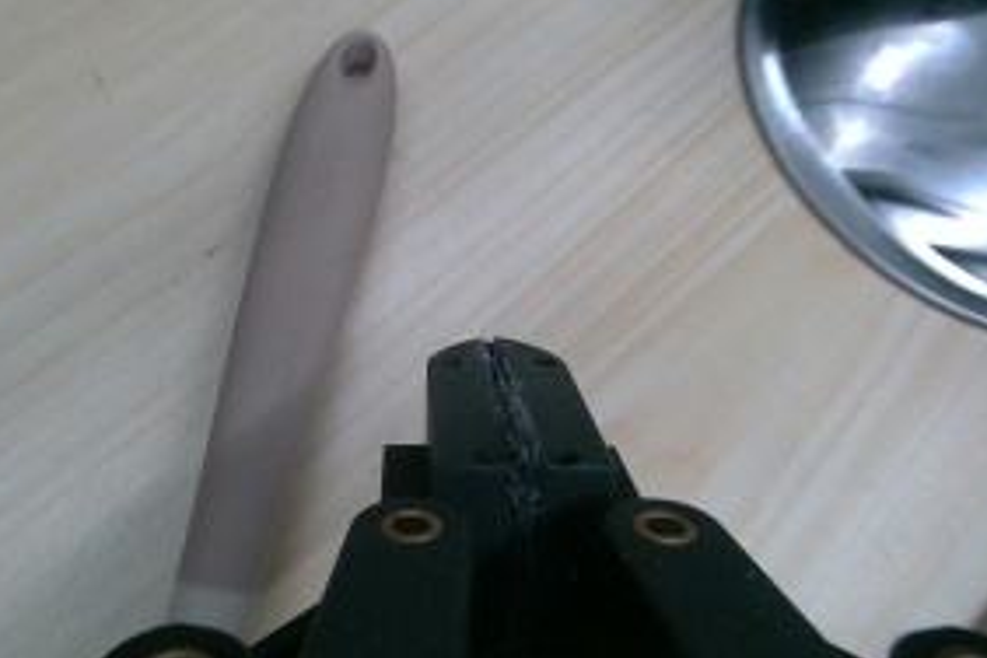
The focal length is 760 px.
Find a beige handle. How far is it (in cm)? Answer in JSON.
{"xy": [337, 141], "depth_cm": 16.4}
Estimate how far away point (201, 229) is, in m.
0.167
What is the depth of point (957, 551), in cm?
16.0
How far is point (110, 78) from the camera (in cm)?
17.9
